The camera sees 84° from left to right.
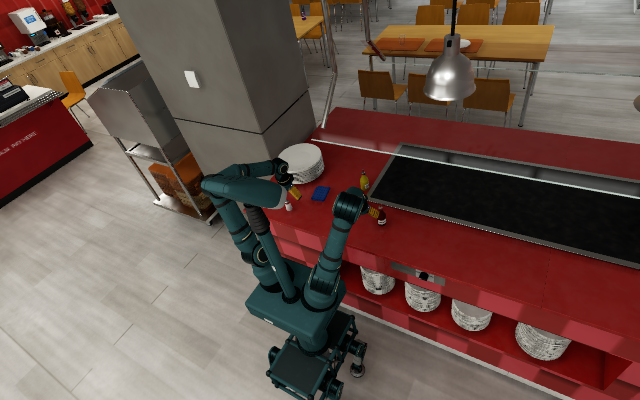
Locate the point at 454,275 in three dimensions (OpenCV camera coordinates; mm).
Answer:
(627, 352, 1657)

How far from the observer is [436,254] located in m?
1.758

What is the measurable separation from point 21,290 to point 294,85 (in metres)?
3.246

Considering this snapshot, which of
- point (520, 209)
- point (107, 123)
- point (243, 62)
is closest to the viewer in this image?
point (520, 209)

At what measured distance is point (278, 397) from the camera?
225.6 cm

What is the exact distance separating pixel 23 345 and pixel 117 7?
2.745 metres

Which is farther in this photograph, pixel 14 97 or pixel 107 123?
pixel 14 97

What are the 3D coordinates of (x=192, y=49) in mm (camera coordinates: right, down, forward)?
(-737, -870, 2056)

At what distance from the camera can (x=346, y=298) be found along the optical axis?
2445 mm

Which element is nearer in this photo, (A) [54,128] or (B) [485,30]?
(B) [485,30]

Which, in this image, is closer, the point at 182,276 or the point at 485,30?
the point at 182,276

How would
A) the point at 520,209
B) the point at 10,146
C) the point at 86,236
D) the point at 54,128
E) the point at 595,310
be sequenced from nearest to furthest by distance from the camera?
the point at 595,310 < the point at 520,209 < the point at 86,236 < the point at 10,146 < the point at 54,128

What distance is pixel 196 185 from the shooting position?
317.5 cm

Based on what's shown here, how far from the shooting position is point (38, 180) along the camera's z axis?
4740mm

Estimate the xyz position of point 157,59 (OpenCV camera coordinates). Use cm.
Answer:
(-104.4, -90.3, 228.6)

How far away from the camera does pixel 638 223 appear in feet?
5.445

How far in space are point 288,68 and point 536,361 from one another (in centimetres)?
221.8

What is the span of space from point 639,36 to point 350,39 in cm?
407.2

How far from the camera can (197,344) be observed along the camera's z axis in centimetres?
262.4

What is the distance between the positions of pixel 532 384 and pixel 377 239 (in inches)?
48.86

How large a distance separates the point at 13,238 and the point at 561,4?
27.481 feet

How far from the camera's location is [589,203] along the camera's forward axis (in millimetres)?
1791

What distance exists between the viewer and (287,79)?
2363 mm
